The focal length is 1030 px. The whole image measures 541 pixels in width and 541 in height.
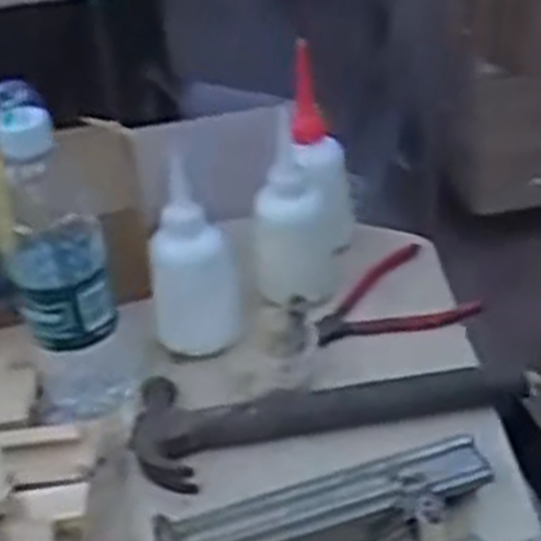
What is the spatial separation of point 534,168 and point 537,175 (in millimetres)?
19

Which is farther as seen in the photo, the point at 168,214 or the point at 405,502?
the point at 168,214

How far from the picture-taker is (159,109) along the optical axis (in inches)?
62.56

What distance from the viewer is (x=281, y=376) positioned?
72.4 cm

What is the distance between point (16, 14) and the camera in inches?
61.63

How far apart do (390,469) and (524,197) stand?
4.960 ft

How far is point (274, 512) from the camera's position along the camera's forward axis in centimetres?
62.2

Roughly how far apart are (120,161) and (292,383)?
0.24 m

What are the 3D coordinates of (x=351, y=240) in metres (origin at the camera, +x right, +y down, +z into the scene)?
(0.071, -0.026, 0.898)

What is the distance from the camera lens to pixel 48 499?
638mm

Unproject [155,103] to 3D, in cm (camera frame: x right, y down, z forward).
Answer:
(-17.3, -25.2, 159.0)

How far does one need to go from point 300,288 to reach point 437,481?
0.829ft

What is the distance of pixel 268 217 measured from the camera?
31.52 inches

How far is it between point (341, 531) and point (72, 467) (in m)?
0.18

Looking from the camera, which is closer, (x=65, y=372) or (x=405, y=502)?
(x=405, y=502)

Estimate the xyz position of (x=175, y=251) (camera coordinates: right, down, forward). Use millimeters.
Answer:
(-70, -14, 768)

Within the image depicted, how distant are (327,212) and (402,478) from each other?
280 mm

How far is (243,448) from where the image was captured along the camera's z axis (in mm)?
692

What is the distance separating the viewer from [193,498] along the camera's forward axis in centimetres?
68.2

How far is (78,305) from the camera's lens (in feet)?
2.31

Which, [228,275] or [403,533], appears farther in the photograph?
[228,275]
